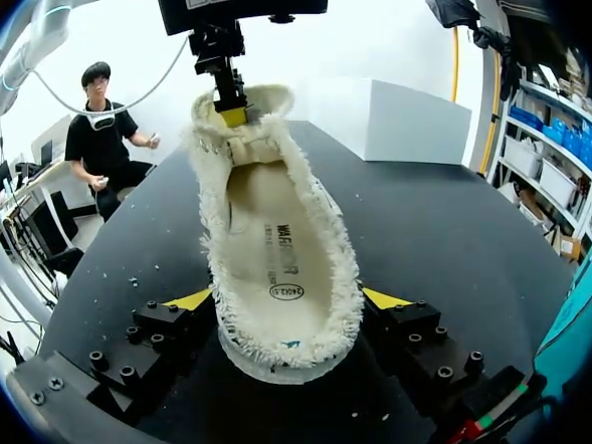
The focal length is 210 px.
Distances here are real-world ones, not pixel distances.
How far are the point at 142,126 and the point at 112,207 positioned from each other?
2.413 feet

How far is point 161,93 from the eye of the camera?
1.069 meters

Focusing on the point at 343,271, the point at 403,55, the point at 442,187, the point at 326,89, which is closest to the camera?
the point at 343,271

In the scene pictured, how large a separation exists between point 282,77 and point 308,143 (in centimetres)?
109.9

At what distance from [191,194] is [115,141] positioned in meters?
1.190

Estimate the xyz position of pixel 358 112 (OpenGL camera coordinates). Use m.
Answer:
(0.110, 0.189, -0.322)

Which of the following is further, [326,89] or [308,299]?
[326,89]

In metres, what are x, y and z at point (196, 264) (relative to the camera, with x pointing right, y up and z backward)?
(-0.077, -0.033, -0.149)

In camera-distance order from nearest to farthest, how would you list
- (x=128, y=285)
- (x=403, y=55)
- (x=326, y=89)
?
(x=128, y=285) < (x=326, y=89) < (x=403, y=55)

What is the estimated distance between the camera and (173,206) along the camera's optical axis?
216 mm

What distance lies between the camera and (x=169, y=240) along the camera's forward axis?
170mm

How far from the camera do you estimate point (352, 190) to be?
0.819 ft

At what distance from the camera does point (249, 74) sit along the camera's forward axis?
113.3cm

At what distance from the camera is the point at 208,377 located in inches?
3.29

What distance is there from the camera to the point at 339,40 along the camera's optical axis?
102.4 cm

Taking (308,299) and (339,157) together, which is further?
(339,157)

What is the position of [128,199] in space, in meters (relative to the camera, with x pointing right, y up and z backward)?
(-0.240, 0.031, -0.233)

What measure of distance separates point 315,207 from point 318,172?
0.193 meters

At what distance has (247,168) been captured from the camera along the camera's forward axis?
199 millimetres

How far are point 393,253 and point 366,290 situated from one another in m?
0.074

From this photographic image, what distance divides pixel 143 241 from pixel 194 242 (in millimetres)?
59

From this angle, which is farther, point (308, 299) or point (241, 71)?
point (241, 71)

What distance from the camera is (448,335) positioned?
0.098 metres
